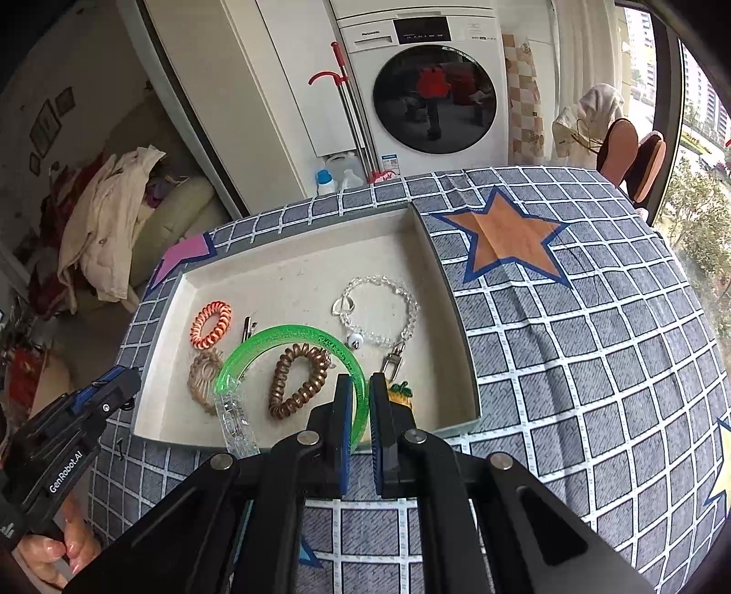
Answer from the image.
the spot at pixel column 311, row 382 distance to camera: 19.6cm
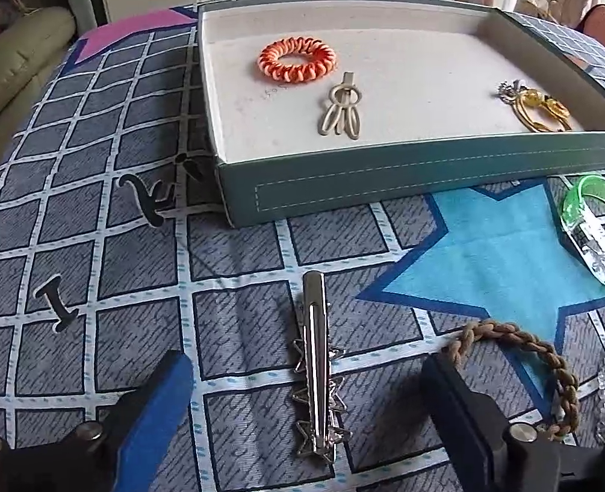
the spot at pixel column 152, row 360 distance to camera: 12.2cm
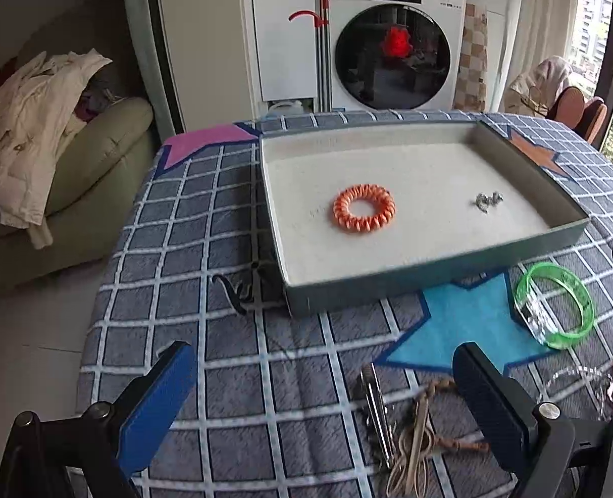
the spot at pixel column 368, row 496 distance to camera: 12.2cm
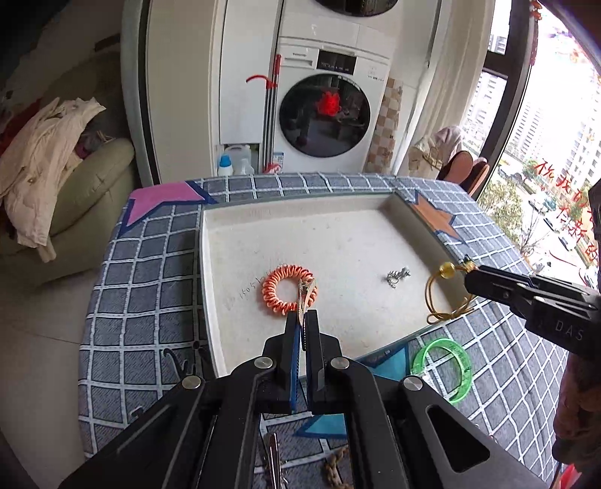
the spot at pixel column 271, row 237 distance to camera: 28.3cm
